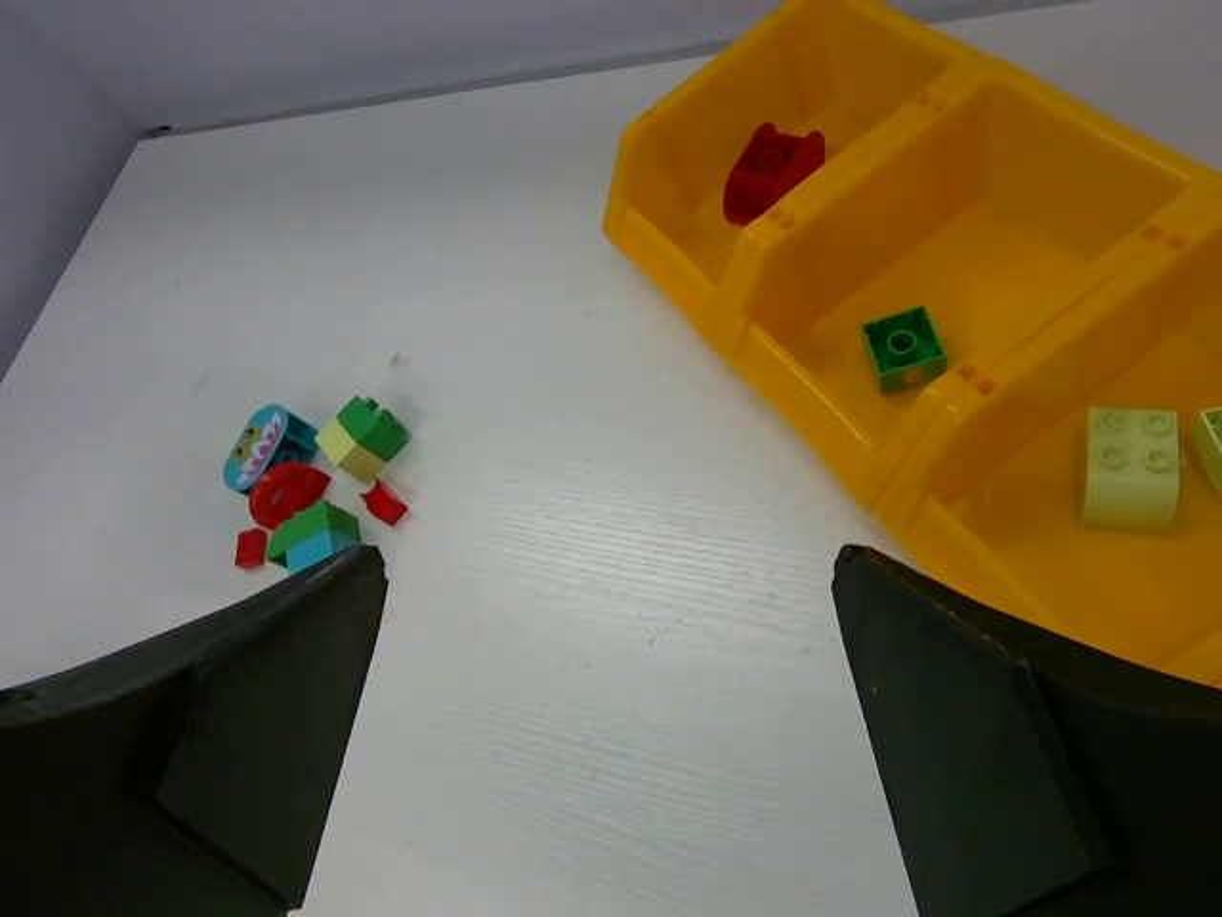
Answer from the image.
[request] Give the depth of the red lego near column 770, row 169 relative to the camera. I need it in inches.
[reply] Roughly 16.1 inches.
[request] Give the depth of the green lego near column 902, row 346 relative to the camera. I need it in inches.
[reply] Roughly 14.4 inches.
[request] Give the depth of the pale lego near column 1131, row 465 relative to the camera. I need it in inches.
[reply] Roughly 11.8 inches.
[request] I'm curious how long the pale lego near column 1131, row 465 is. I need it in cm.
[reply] Roughly 5.0 centimeters.
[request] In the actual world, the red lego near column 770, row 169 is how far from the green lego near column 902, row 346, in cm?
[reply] Roughly 12.5 centimeters.
